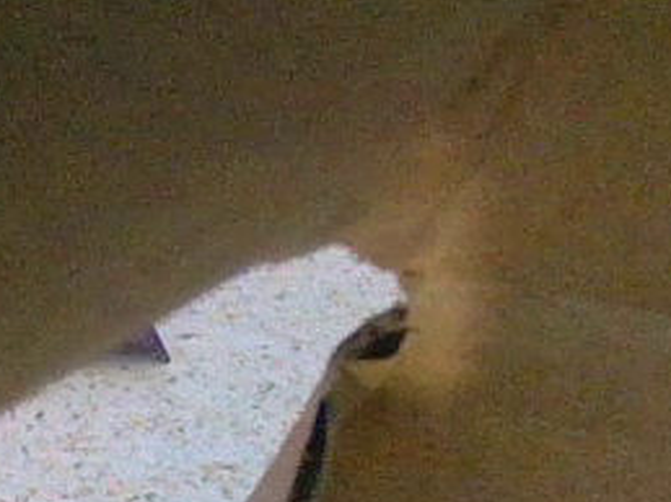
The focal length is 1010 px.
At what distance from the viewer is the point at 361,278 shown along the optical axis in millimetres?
346

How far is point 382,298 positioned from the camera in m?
0.34

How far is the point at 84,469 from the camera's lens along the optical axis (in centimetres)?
25.5

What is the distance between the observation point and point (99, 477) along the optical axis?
254 millimetres

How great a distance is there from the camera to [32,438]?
0.838 feet

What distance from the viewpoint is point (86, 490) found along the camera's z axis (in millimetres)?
251

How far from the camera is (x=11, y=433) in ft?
0.83
